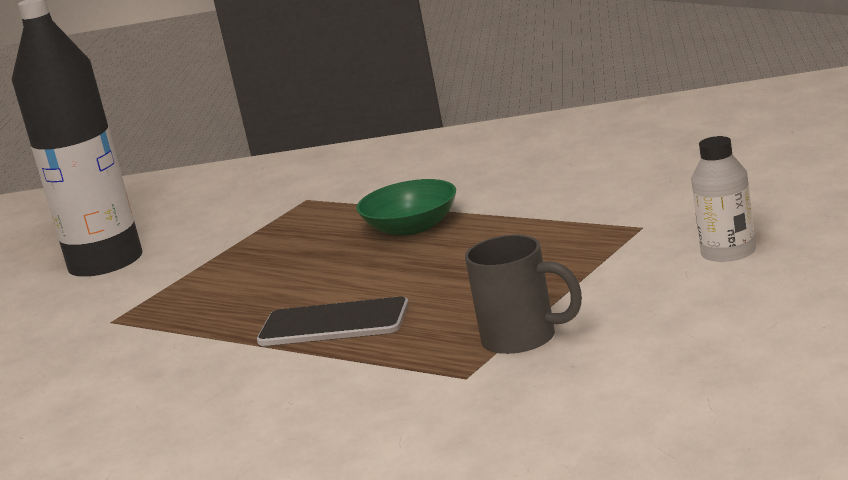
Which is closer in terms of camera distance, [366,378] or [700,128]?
[366,378]

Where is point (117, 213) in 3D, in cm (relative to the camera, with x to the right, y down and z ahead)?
(-34.6, -3.0, 179.0)

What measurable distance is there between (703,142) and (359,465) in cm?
47.3

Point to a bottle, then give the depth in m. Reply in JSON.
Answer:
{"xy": [73, 147], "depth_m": 1.743}

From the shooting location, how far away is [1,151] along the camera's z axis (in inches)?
196.56

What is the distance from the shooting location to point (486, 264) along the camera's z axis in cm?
145.4

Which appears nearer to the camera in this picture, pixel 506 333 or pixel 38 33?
pixel 506 333

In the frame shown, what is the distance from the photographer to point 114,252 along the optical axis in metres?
1.796

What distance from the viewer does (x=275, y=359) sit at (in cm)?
150.5

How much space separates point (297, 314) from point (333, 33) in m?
2.566

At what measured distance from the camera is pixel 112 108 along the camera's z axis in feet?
17.131

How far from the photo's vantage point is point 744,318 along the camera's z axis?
140.3 cm

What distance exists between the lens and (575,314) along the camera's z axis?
140.8 centimetres

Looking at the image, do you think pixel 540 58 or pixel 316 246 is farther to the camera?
pixel 540 58

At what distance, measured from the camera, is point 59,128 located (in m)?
1.734

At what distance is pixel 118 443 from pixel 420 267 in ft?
1.277

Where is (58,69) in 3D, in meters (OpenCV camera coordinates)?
(-0.395, -0.184, 1.717)

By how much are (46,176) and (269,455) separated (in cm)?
57.8
